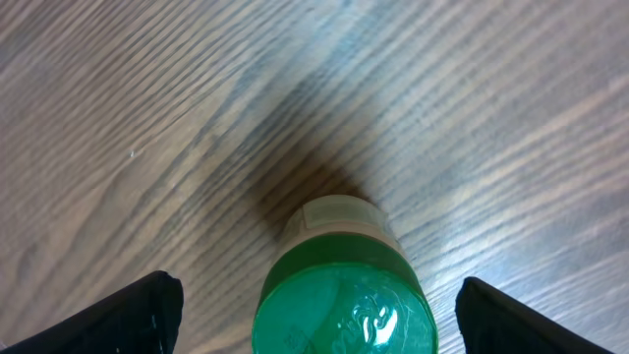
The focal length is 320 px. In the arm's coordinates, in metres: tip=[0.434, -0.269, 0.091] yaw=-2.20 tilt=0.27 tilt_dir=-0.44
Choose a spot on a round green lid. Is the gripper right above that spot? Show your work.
Round green lid: at (344, 309)
Going straight down, the gripper lands at: (315, 265)
Offset right in the picture ≈ 0.011 m
Offset up in the picture ≈ -0.013 m
Picture right, in the arm's axes = (cos(yaw), sin(yaw)) = (cos(-2.20), sin(-2.20)) = (-0.589, -0.808)
Picture up, in the arm's axes = (-sin(yaw), cos(yaw)) = (0.808, -0.589)
Move = offset right × picture right + offset up × picture up = 0.011 × (-0.589, -0.808) + (-0.013) × (0.808, -0.589) = (-0.017, -0.001) m
Goal = tip + move = (0.434, -0.269) + (-0.017, -0.001) = (0.417, -0.270) m
Length of the move = √((-0.017)² + (-0.001)²) = 0.017 m
Lined up (within 0.02 m)? 0.017 < 0.02, so yes
